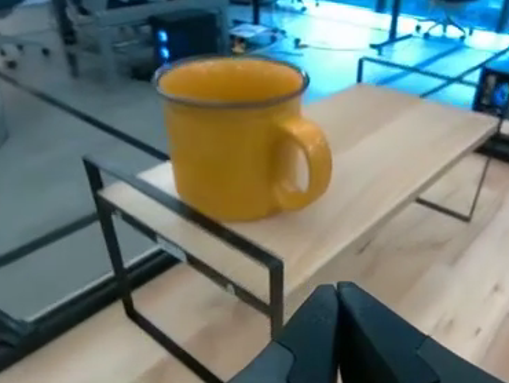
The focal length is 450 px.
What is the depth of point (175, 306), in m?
0.471
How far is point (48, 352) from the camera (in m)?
0.418
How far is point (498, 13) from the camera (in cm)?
365.4
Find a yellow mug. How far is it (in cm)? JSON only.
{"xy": [237, 126], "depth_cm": 28.6}
